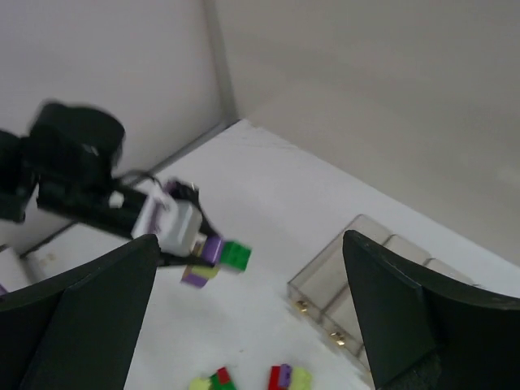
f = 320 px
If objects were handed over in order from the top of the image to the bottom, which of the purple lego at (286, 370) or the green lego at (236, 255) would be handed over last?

the purple lego

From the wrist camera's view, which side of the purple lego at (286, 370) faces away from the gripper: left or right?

right

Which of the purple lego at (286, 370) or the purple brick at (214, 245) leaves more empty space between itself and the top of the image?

the purple lego

